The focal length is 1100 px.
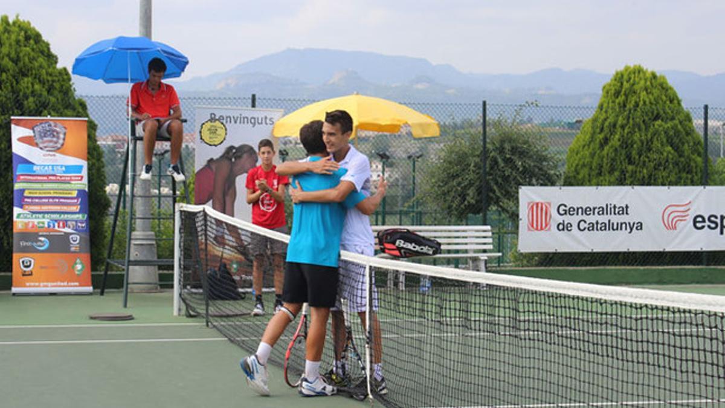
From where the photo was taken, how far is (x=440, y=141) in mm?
16109

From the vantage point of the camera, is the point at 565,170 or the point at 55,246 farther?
the point at 565,170

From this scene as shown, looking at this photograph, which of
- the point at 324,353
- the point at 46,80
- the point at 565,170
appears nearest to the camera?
the point at 324,353

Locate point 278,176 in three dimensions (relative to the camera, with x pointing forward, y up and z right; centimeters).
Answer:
(1164, 29, -89)

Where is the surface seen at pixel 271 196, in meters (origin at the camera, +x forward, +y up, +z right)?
(11.64, 0.08, -0.96)

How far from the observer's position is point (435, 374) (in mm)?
7859

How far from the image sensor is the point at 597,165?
16406 mm

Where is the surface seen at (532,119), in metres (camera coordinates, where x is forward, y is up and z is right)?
(15.76, 1.20, 2.43)

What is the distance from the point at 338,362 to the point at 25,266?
22.1ft

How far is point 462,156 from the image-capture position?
1585cm

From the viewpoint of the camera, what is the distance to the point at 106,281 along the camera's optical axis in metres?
14.0

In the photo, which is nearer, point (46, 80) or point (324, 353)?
point (324, 353)

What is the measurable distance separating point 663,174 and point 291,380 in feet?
33.1

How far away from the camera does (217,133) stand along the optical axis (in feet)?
44.2

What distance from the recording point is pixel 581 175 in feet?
54.0

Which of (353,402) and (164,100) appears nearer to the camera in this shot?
(353,402)

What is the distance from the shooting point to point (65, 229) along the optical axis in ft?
43.0

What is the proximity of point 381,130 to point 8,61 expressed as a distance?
186 inches

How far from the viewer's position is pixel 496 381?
7617mm

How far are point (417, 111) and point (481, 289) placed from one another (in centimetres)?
656

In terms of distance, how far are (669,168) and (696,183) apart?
54 centimetres

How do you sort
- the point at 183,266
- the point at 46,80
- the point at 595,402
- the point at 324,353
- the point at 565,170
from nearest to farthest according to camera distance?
the point at 595,402 → the point at 324,353 → the point at 183,266 → the point at 46,80 → the point at 565,170

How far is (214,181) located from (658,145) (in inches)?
272
